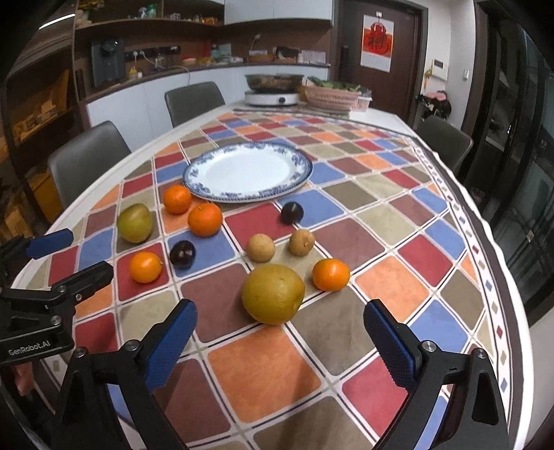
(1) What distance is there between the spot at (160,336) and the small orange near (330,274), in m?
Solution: 0.141 m.
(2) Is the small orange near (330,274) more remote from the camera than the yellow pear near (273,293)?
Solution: Yes.
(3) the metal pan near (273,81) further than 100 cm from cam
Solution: No.
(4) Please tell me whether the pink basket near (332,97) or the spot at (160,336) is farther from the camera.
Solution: The pink basket near (332,97).
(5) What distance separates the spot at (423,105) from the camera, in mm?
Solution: 1430 mm.
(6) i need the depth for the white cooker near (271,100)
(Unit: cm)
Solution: 71.9 cm.
